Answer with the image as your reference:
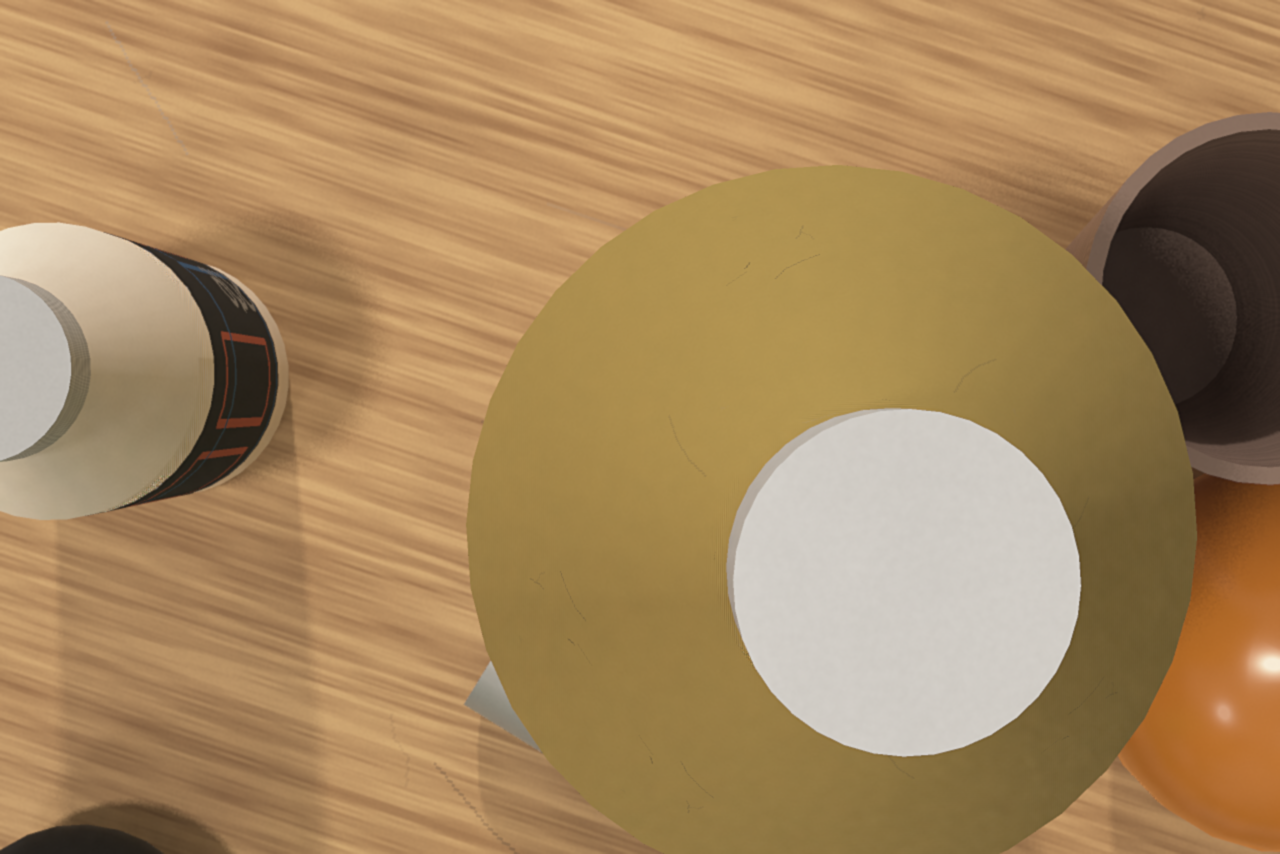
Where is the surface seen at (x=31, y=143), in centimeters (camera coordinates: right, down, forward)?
(-13.4, -6.3, 50.9)

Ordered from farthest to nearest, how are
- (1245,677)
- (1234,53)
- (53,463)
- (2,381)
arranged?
(1234,53) > (1245,677) > (53,463) > (2,381)

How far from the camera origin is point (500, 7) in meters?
0.509

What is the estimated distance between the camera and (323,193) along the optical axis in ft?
1.670

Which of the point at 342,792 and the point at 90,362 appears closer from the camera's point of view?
the point at 90,362

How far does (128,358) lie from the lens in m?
0.387

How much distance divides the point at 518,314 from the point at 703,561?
288mm

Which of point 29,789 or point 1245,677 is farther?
point 29,789

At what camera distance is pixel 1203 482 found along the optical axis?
468 millimetres

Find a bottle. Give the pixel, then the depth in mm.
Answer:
(831, 522), 199 mm

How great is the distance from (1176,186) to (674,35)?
0.118 metres

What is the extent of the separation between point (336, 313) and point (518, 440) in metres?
0.249

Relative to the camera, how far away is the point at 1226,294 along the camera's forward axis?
1.658 feet

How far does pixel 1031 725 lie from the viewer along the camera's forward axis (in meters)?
0.244

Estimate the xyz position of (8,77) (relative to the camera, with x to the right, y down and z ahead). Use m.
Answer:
(-0.139, -0.077, 0.509)

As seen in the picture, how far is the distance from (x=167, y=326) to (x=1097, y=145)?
8.58 inches

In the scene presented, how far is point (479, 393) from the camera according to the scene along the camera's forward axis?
510 millimetres

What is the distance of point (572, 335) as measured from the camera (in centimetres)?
26.7
